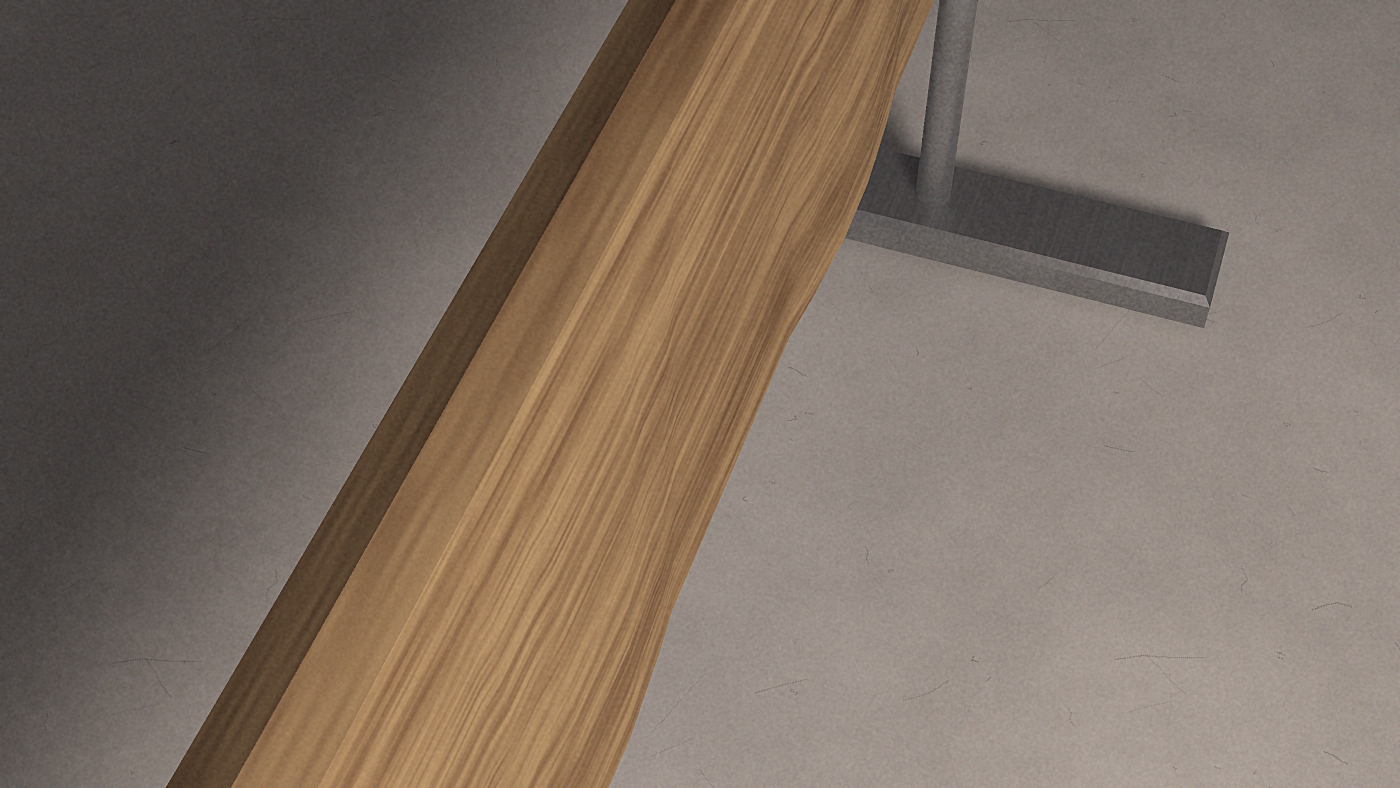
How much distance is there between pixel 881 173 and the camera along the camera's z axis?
58.5 cm

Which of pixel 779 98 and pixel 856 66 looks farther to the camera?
pixel 856 66

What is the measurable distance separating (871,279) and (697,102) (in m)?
0.307

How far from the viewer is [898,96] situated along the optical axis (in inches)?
24.57

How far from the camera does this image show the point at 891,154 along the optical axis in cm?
59.0

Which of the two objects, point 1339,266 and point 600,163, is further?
point 1339,266

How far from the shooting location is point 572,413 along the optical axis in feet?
0.819

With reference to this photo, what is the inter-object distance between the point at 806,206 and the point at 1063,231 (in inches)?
9.26

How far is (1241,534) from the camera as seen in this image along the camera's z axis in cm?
51.9

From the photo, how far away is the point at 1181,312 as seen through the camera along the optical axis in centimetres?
56.0

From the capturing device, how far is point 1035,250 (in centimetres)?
56.6

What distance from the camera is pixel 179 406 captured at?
541 millimetres

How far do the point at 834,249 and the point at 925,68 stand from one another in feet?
0.887

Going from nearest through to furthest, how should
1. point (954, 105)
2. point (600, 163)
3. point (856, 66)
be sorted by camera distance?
1. point (600, 163)
2. point (856, 66)
3. point (954, 105)

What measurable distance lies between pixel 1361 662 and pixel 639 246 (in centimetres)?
29.6

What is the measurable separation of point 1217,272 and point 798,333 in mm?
114

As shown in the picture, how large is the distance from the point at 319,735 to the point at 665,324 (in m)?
0.095

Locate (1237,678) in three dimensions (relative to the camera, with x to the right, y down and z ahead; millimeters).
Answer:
(126, 67, 491)

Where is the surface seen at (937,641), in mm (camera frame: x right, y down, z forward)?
(56, 59, 497)

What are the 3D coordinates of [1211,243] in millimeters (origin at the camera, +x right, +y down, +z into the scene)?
(139, -41, 568)

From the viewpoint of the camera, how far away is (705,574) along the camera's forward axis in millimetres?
509

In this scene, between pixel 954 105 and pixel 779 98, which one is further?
pixel 954 105

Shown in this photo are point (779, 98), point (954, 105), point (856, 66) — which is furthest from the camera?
point (954, 105)
